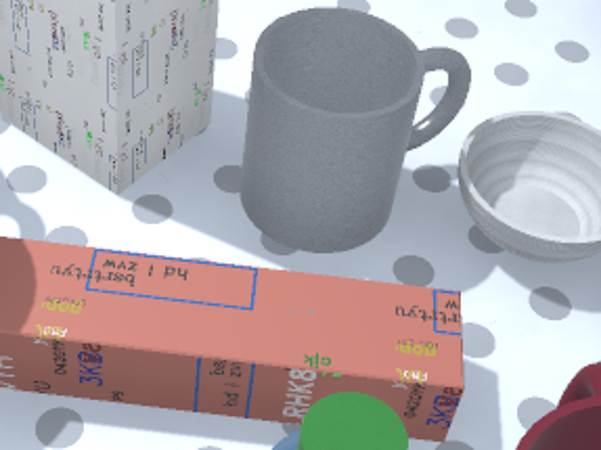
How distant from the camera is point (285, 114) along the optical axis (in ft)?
1.482

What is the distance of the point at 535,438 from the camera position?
319mm

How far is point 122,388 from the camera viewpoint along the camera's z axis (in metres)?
0.431

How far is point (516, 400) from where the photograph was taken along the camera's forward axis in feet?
1.515

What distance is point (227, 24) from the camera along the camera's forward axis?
1.978 feet

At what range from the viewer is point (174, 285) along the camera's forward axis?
433 mm

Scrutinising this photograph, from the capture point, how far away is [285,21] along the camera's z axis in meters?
0.481

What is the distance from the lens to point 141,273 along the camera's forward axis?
435 millimetres

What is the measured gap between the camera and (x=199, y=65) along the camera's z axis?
0.512 metres
